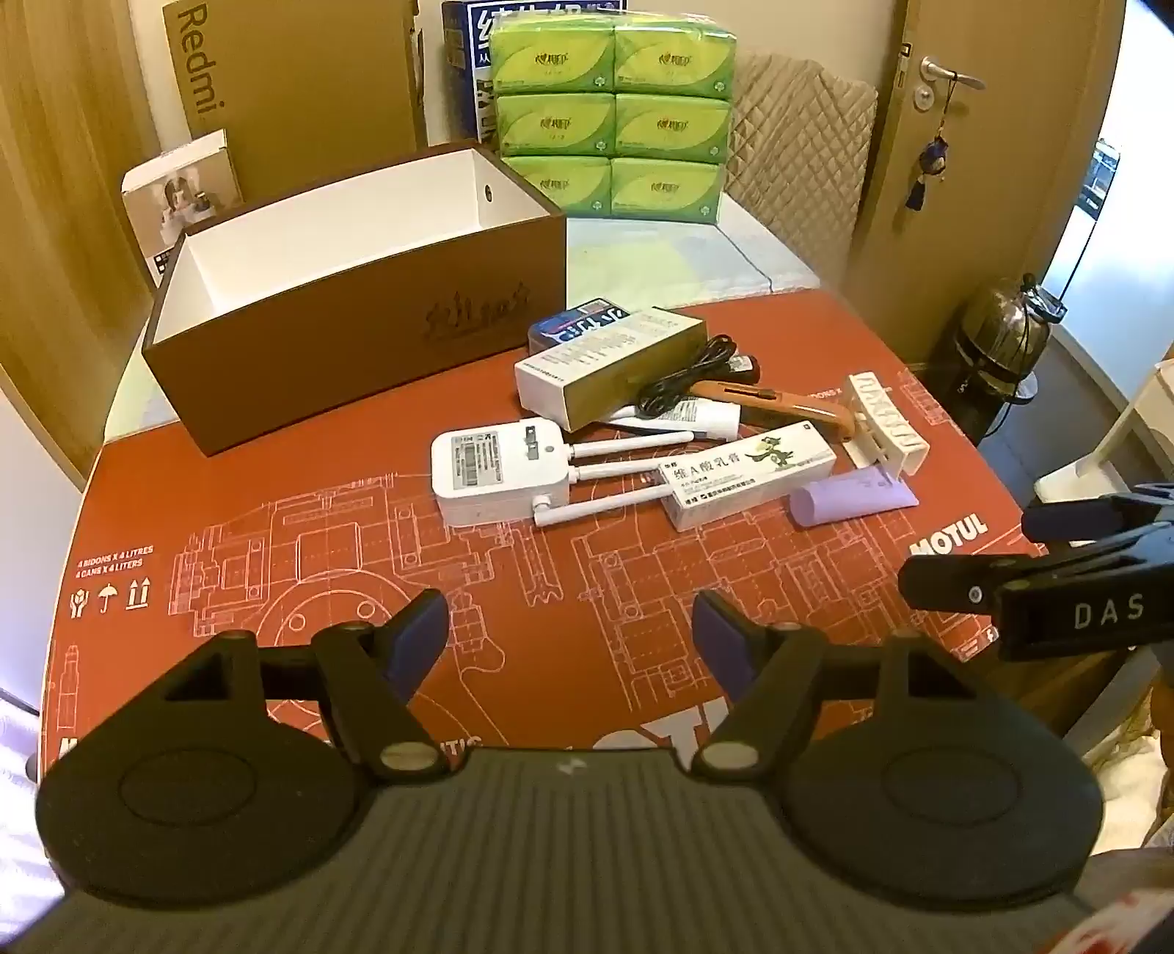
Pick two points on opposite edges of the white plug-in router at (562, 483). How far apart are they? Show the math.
Physical size ≈ 5.8 cm
Endpoints: (562, 434), (563, 521)
Size in the image = √((563 - 562)² + (521 - 434)²) = 87 px
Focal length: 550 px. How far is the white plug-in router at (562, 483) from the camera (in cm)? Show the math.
Depth = focal length · physical size / size in the image = 550 · 5.8 / 87 = 36.7 cm
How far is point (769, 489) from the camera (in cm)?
34.9
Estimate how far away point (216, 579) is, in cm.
32.0
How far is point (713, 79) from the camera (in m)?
0.470
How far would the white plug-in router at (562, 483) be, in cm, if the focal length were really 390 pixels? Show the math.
Depth = focal length · physical size / size in the image = 390 · 5.8 / 87 = 26.0 cm
